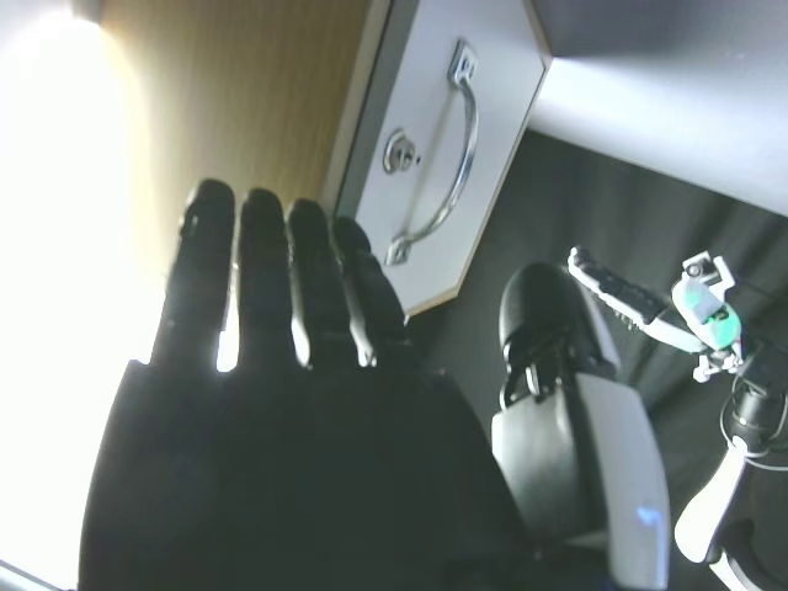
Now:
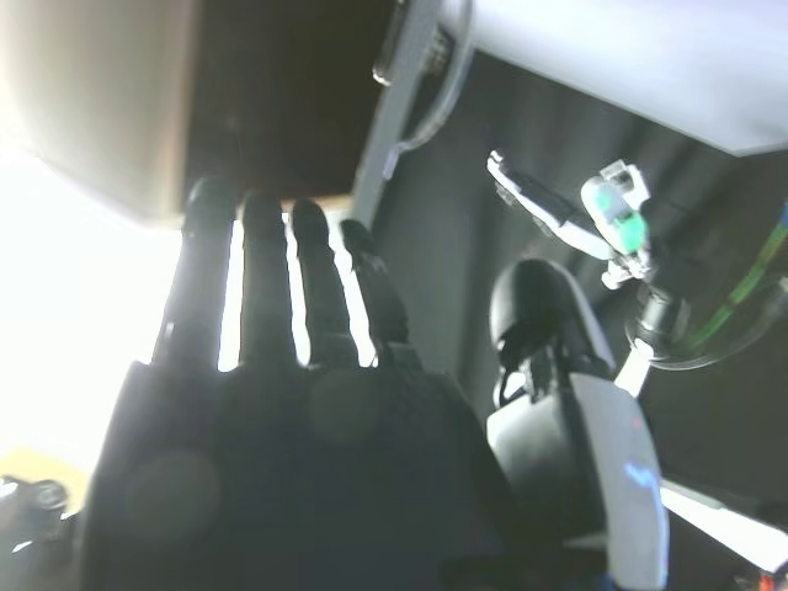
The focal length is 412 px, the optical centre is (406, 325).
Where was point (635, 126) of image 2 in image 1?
[714, 204]
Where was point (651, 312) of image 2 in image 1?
[746, 406]
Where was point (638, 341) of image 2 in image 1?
[736, 439]
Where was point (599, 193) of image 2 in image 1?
[687, 290]
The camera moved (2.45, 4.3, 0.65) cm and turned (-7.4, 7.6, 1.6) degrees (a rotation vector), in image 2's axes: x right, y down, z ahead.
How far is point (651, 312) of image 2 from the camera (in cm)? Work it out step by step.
Same point in image 1: (746, 406)
Lens distortion: too large to triangulate
Depth ≈ 55.9 cm
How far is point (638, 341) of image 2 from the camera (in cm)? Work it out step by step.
Same point in image 1: (736, 439)
Lens distortion: too large to triangulate
Depth ≈ 59.1 cm
